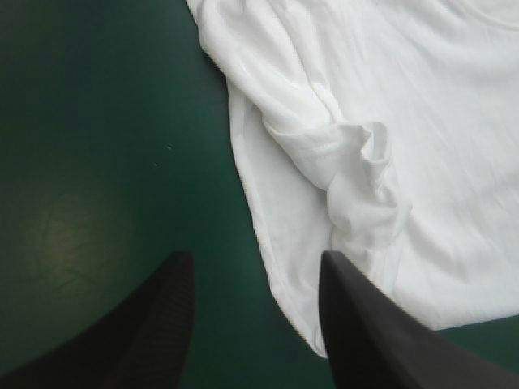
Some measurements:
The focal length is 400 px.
**Question:** Is the T-shirt at <374, 109> too far for the gripper's fingertips, given they can travel 10 inches at most?
(a) Yes (b) No
**Answer:** b

**Question:** To bring the sleeve at <262, 42> to the T-shirt at <374, 109>, should the robot move it toward the left or the right side of the image?
(a) right (b) left
**Answer:** a

**Question:** In the image, is the sleeve at <262, 42> down or up with respect to the T-shirt at <374, 109>?
(a) down (b) up
**Answer:** b

